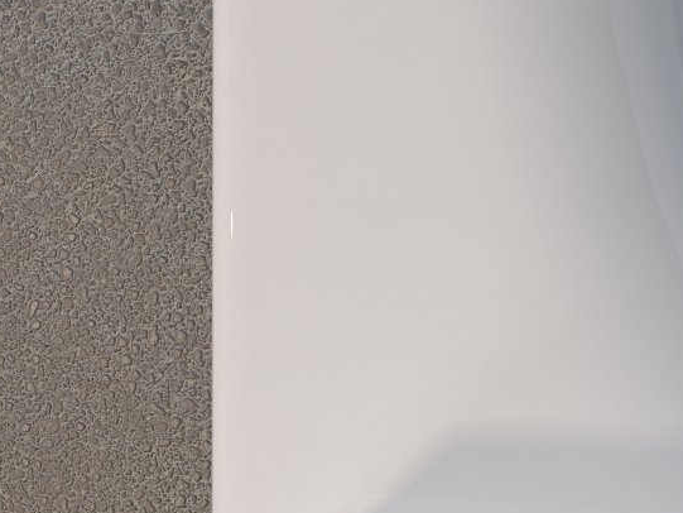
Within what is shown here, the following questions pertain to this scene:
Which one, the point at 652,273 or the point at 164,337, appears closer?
the point at 652,273

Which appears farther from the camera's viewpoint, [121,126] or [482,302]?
[121,126]

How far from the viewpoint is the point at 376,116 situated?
0.46m

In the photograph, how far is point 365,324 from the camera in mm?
456

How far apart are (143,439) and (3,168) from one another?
0.26 metres

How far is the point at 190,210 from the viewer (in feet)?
3.21

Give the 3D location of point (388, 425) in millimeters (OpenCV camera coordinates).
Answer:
(19, 68, 452)

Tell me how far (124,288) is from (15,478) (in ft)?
0.61

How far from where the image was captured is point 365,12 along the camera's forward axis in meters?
0.46

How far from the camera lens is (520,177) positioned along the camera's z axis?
0.45 metres

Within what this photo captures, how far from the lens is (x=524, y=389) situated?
0.45 m

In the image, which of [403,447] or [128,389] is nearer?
[403,447]

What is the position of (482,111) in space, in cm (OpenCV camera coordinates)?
(6, -6, 46)

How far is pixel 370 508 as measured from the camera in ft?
1.48

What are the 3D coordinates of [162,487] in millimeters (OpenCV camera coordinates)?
(-153, 197, 968)

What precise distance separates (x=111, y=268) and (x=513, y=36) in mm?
594

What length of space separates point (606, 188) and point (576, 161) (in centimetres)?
2

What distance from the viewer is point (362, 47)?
18.2 inches

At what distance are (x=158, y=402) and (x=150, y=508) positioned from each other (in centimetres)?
9

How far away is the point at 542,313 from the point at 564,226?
0.12ft

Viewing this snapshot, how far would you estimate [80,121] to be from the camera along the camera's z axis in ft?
3.25
